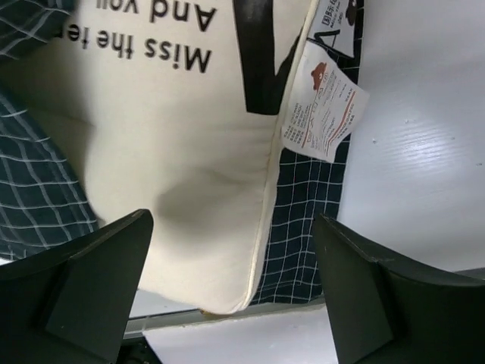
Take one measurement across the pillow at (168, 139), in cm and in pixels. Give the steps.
True span ≈ 13.7 cm
Edges: (36, 116), (278, 159)
Span in the image = √((278 − 36)² + (159 − 116)²) = 246 px
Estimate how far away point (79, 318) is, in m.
0.086
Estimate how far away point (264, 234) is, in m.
0.172
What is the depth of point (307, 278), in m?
0.278
